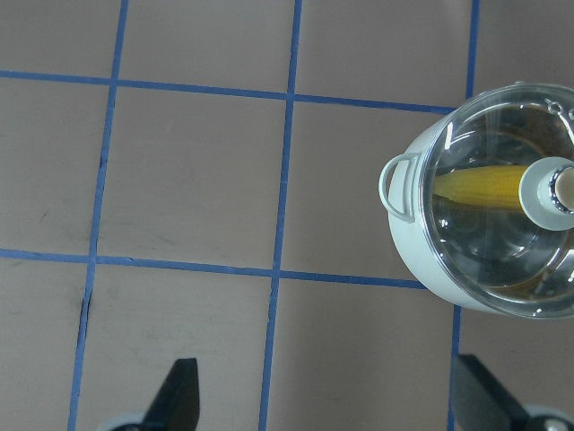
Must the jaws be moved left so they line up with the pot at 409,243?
No.

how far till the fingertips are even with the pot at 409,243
308 mm from the fingertips.

